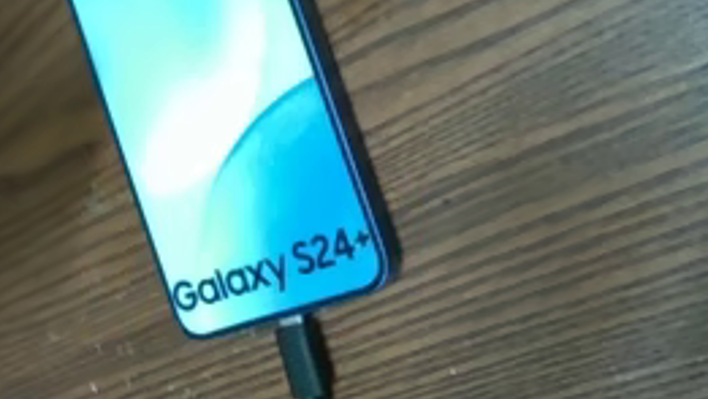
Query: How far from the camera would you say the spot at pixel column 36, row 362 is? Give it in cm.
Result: 30.9 cm
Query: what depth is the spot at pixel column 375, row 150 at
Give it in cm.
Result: 23.1 cm
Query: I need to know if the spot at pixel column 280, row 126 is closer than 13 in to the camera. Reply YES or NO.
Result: YES
